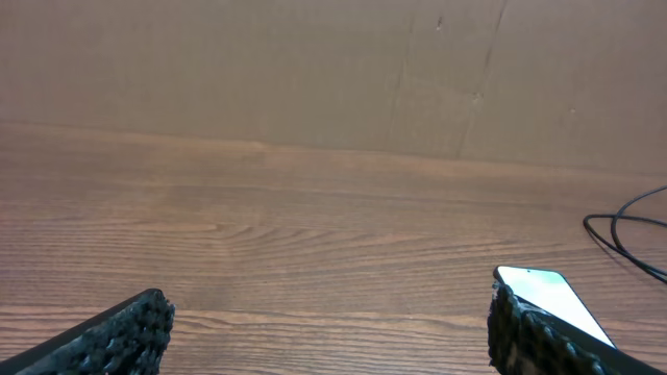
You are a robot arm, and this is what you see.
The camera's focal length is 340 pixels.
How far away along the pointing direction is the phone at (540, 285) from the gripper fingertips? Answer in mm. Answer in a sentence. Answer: Along the tool axis, the phone at (540, 285) sits beyond the tool tip by 203 millimeters.
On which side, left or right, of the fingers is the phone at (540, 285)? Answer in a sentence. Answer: With the gripper as reference, the phone at (540, 285) sits to the right.
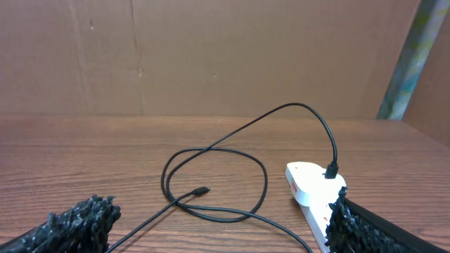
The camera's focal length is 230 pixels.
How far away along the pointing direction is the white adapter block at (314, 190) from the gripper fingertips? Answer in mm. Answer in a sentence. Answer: Along the tool axis, the white adapter block at (314, 190) sits beyond the tool tip by 165 millimeters.
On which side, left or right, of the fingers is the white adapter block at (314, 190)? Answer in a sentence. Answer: With the gripper as reference, the white adapter block at (314, 190) sits to the right.
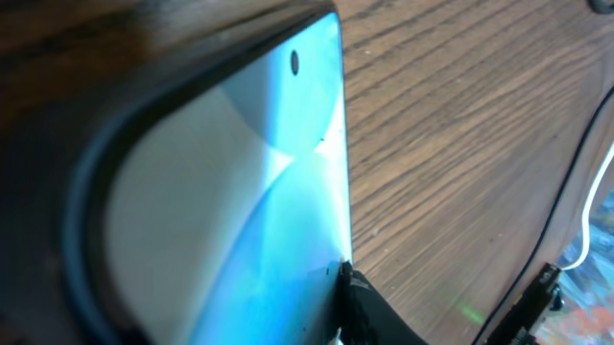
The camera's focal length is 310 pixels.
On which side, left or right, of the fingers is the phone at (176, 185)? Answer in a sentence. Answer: With the gripper as reference, the phone at (176, 185) sits to the left.
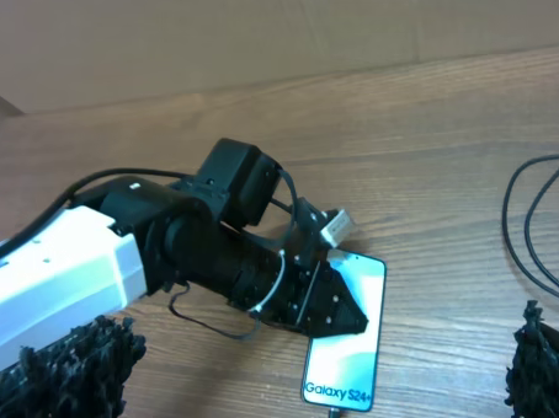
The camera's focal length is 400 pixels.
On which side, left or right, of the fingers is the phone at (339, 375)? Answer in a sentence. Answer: With the gripper as reference, the phone at (339, 375) sits to the right.
